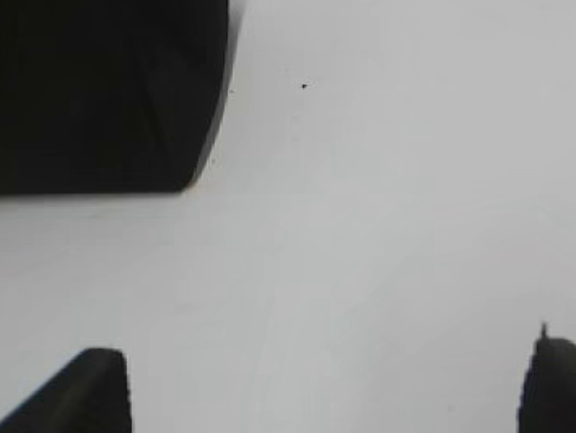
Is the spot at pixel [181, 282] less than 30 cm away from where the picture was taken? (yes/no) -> No
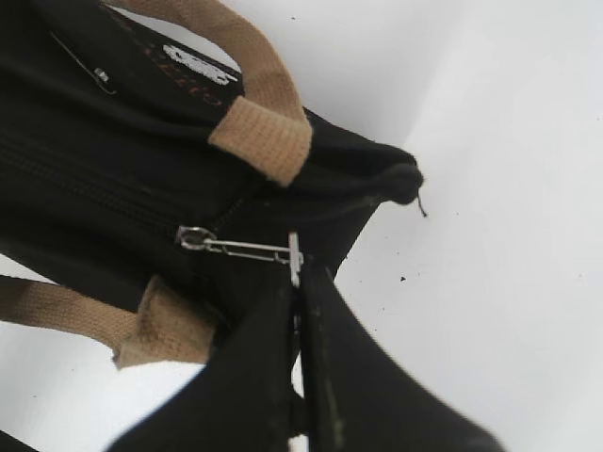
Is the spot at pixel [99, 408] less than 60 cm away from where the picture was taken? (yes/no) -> Yes
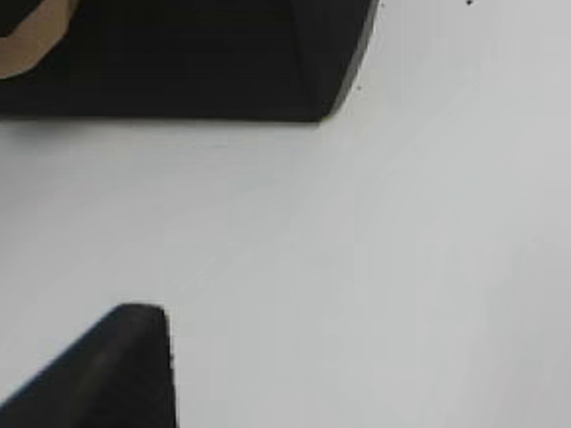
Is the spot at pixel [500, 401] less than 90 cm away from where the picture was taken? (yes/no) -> Yes
